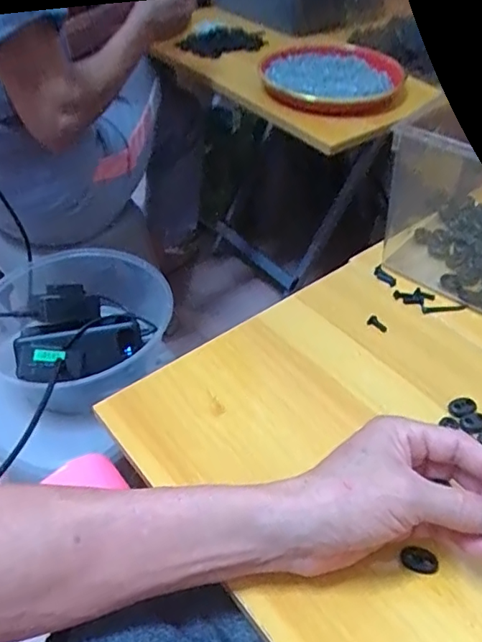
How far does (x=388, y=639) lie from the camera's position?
307 mm

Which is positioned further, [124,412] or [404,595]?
[124,412]

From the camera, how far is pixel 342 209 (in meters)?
1.171

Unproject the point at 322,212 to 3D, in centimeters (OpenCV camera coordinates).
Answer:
(17.5, -23.3, 119.2)

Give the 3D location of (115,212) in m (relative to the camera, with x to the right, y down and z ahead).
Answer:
(-0.232, -0.200, 1.005)

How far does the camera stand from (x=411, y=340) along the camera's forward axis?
47.7 cm

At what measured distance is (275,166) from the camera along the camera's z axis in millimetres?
1260

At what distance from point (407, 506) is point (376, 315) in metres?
0.241

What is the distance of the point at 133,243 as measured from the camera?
3.984 feet

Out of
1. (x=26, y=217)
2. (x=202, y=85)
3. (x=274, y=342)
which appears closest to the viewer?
(x=274, y=342)

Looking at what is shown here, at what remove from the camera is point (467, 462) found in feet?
1.028

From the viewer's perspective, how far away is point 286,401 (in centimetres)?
42.7

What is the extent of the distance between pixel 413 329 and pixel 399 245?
0.412ft

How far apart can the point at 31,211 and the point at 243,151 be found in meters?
0.612

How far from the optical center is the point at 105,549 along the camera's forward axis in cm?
29.0

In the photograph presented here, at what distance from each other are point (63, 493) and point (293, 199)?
3.434ft

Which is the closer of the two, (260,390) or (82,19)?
(260,390)

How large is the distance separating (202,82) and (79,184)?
1.637 feet

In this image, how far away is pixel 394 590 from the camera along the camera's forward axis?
328 mm

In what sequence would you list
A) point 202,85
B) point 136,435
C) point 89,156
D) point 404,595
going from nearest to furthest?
1. point 404,595
2. point 136,435
3. point 89,156
4. point 202,85

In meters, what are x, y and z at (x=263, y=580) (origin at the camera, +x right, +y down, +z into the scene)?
(0.014, 0.160, 0.326)

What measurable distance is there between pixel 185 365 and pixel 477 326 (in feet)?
0.856

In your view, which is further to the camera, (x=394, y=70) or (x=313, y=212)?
(x=313, y=212)
